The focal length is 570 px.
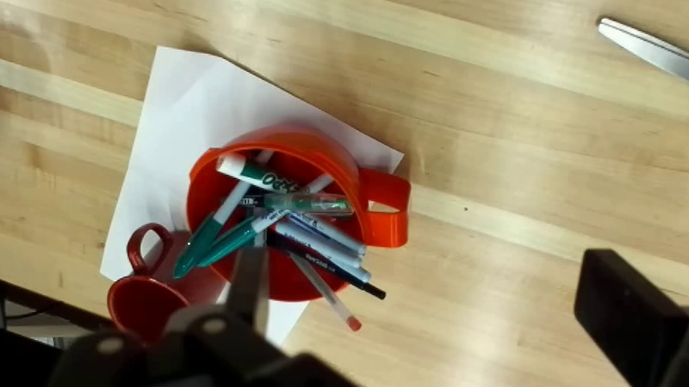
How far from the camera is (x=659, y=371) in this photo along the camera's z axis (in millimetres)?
128

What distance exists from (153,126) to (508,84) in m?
0.291

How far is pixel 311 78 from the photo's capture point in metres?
0.432

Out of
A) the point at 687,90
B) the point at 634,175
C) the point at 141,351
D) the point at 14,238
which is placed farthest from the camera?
the point at 14,238

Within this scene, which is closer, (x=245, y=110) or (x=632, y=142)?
(x=632, y=142)

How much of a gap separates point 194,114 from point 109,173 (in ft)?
0.404

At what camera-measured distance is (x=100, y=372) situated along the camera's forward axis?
0.095 m

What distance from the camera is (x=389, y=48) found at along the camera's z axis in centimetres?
40.8

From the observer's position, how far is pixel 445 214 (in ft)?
1.527

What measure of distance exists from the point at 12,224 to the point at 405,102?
0.446 meters

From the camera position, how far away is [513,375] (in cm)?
53.4

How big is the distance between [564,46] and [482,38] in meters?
0.053

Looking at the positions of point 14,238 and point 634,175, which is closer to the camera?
point 634,175

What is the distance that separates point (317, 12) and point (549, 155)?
0.647 feet

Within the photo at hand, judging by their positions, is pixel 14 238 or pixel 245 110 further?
pixel 14 238

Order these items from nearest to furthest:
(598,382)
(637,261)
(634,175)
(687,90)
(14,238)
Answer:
(687,90), (634,175), (637,261), (598,382), (14,238)

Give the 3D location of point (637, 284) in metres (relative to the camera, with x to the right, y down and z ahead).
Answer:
(0.069, 0.022, 0.137)

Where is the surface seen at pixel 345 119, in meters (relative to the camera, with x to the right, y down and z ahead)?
(0.001, -0.057, 0.443)

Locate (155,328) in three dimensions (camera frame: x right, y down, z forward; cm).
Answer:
(-17.9, 12.8, 52.8)

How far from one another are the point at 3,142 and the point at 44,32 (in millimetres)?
137

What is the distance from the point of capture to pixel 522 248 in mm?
466

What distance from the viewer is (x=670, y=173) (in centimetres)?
41.0

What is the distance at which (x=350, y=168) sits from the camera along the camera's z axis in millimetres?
399
